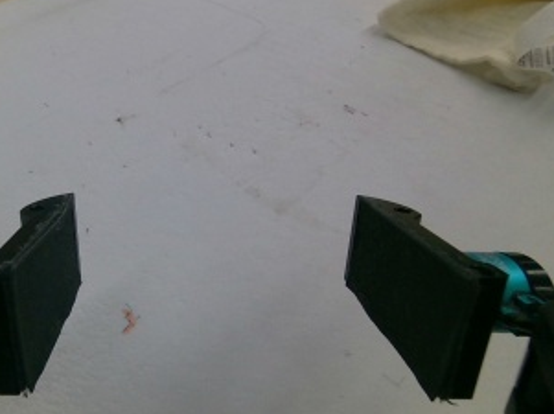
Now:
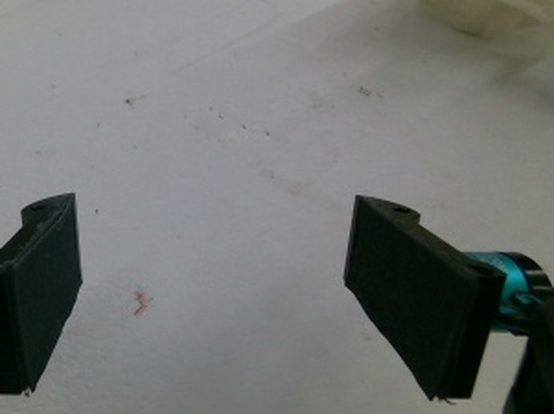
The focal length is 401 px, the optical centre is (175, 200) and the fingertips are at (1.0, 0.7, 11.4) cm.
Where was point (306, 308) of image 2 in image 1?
[289, 325]
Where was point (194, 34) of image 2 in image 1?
[184, 52]
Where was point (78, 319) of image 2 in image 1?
[68, 337]
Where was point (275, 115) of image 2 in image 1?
[261, 133]
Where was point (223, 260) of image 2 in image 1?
[209, 278]
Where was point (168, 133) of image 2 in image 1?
[157, 152]
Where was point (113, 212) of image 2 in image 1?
[103, 231]
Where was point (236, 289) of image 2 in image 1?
[222, 307]
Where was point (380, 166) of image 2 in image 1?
[363, 184]
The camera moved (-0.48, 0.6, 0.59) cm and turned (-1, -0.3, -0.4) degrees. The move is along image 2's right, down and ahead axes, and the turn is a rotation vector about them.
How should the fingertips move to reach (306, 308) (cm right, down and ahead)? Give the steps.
Match in image 1: (289, 325)
Lens distortion: small
Without the rotation = (289, 325) rotated by (1, 0.3, 0.4) degrees = (290, 318)
Parallax in x = 290 - 306 = -16 px
Pixels from centre = 290 - 175 = 115 px
Depth = (focal length * move right - pixels from centre * move ahead) / parallax = (401 * (-0.48) - 115 * 0.59) / (-16) = (-192.48 - 67.85) / (-16) = -260.33 / (-16) = 16.3 cm
Right of the camera = (x - centre x) * depth / focal length = (306 - 175) * 16.3 / 401 = 5.3 cm
Down from the camera = (y - centre y) * depth / focal length = (308 - 200) * 16.3 / 401 = 4.4 cm
From the fingertips = (right, down, depth) - fingertips = (5.3, 4.4, 16.3) - (1.0, 0.7, 11.4) = (4.3, 3.7, 4.9) cm
Between the fingers? no
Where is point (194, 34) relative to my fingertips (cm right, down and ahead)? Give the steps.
Match in image 1: (184, 52)
Lens distortion: small, but the point shifts too little to triangulate reliably
Estimated depth ~ 30.7 cm
Right of the camera = (x - centre x) * depth / focal length = (194 - 175) * 30.7 / 401 = 1.5 cm
Down from the camera = (y - centre y) * depth / focal length = (34 - 200) * 30.7 / 401 = -12.7 cm
From the fingertips = (right, down, depth) - fingertips = (1.5, -12.7, 30.7) - (1.0, 0.7, 11.4) = (0.5, -13.4, 19.3) cm
Between the fingers? no
